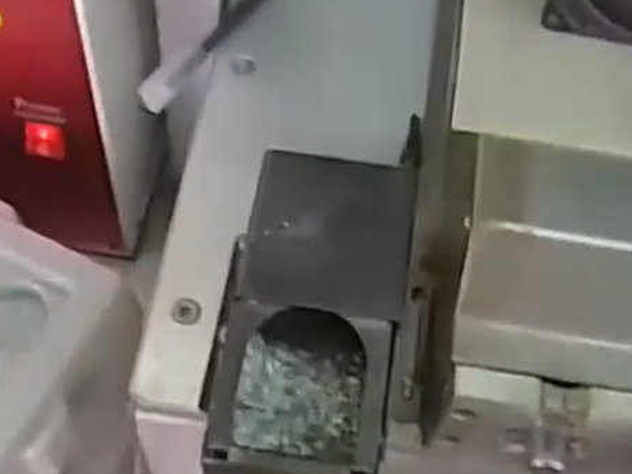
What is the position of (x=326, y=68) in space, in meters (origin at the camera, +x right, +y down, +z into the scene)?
(0.005, -0.079, 0.455)

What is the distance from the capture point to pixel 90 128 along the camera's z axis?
0.46 m

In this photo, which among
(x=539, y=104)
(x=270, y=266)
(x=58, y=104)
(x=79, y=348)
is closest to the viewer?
(x=270, y=266)

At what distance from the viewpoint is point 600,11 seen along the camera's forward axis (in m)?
0.34

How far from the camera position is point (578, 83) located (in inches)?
14.11

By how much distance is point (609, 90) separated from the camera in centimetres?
35.2

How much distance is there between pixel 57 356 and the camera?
0.40m

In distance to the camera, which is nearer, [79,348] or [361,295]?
[361,295]

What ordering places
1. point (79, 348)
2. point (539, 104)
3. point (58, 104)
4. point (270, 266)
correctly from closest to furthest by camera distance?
point (270, 266) → point (539, 104) → point (79, 348) → point (58, 104)

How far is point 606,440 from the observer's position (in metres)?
0.31

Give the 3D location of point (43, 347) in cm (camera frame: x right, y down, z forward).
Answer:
(-11.2, 4.5, 40.4)

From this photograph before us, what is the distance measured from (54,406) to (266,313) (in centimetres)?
12.5

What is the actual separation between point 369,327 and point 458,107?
115 mm

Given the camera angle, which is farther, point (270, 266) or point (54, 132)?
point (54, 132)

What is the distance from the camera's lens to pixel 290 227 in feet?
1.07

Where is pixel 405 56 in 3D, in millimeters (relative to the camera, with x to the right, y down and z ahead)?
(42, -86, 461)

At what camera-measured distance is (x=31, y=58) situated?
0.42m

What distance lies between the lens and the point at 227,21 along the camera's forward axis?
457mm

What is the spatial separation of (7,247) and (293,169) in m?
0.15

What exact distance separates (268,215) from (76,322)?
12.2 centimetres

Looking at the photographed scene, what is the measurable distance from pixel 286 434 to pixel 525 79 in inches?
6.23

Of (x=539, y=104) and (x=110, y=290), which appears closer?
(x=539, y=104)

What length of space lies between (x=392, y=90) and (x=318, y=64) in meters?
0.04
